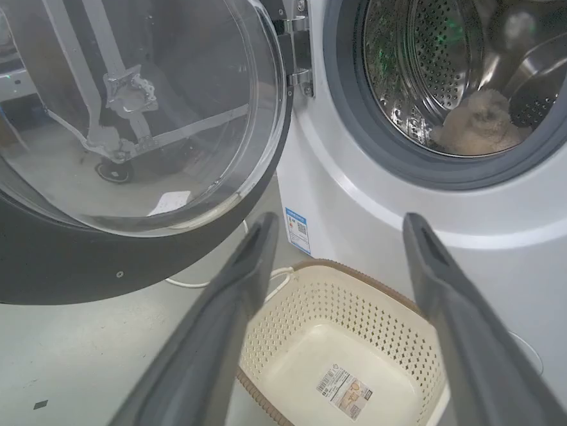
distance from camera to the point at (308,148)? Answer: 557 mm.
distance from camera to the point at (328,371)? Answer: 545 mm.
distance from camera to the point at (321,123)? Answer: 523 mm.
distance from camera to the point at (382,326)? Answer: 523 mm.
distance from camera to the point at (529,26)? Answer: 504 mm.
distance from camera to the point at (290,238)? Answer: 772 mm.
